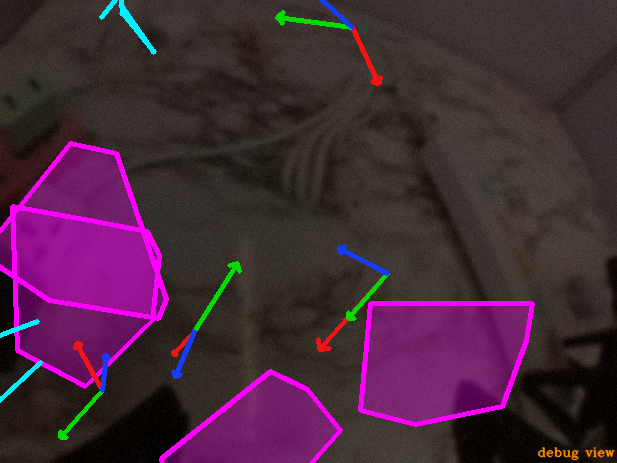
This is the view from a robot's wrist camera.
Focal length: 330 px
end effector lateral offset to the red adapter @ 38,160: left: 18.4 cm
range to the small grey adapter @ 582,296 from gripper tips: 40.4 cm
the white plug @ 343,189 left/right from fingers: right: 1.9 cm
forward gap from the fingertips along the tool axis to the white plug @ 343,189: 15.6 cm
